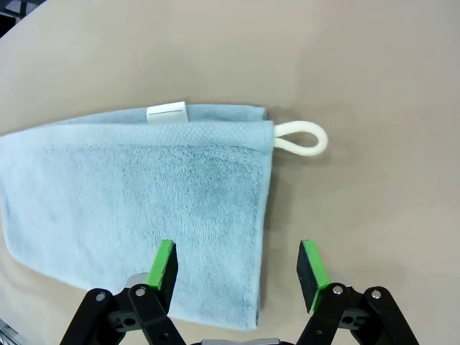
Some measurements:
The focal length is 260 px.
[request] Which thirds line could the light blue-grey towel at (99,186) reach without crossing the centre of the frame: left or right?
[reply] left
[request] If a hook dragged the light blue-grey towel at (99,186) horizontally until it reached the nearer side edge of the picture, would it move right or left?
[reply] left
